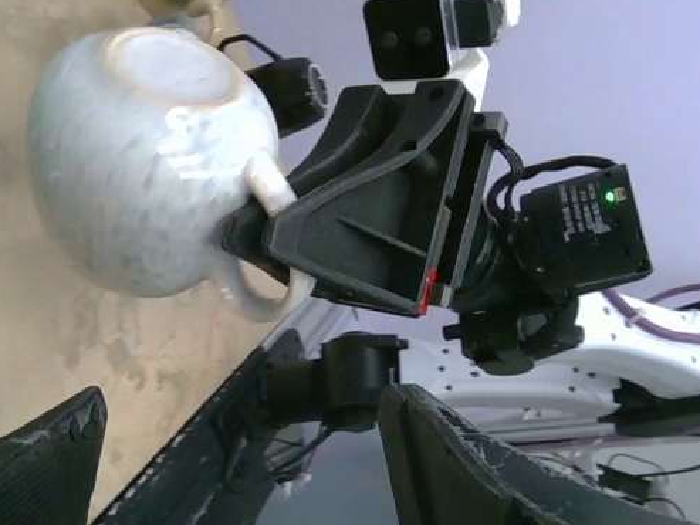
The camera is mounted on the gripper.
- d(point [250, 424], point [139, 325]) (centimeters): 16
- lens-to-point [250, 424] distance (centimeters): 58
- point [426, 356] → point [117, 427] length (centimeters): 28
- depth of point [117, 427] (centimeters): 43
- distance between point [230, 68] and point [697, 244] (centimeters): 68
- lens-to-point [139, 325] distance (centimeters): 48
